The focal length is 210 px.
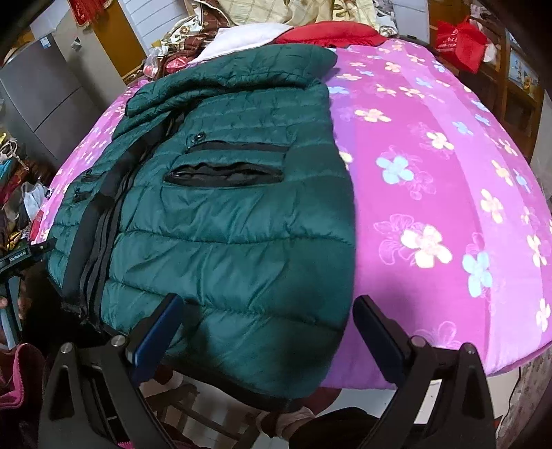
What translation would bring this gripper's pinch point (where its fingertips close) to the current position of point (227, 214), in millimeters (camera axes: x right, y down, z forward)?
(-27, -51, 7)

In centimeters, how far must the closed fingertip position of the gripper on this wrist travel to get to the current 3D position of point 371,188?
12.2

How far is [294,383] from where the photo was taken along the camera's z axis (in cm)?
8.1

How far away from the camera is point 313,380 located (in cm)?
8.2

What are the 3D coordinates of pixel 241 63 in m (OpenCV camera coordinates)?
(-0.043, -0.295, 0.270)

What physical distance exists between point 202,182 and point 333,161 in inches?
4.01

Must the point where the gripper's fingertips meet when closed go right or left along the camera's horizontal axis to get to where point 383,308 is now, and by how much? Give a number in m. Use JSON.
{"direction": "right", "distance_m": 0.075}

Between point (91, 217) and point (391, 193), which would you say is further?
point (91, 217)

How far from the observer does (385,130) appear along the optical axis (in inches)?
7.66

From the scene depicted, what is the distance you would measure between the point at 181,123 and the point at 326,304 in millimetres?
297

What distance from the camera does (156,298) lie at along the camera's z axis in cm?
12.7

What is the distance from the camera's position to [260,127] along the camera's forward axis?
0.20 metres

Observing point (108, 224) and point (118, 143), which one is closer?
point (108, 224)

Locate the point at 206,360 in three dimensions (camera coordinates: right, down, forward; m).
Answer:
(-0.033, 0.068, 0.098)

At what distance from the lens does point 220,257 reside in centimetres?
12.4

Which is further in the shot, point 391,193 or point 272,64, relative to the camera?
point 272,64

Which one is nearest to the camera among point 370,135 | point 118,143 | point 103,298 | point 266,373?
point 266,373

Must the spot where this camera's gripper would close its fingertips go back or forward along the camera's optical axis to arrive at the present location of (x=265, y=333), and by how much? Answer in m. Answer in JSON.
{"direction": "back", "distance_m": 0.034}

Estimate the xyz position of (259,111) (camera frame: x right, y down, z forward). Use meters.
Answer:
(-0.008, -0.147, 0.220)

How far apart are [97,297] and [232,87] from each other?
329 mm

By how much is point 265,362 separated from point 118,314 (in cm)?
12.8

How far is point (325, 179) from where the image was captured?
130 mm

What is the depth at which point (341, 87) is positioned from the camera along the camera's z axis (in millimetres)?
267

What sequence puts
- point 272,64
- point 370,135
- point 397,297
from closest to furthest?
point 397,297, point 370,135, point 272,64

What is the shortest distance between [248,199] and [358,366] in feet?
0.43

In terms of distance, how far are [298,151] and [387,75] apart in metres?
0.35

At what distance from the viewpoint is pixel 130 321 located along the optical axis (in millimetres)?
127
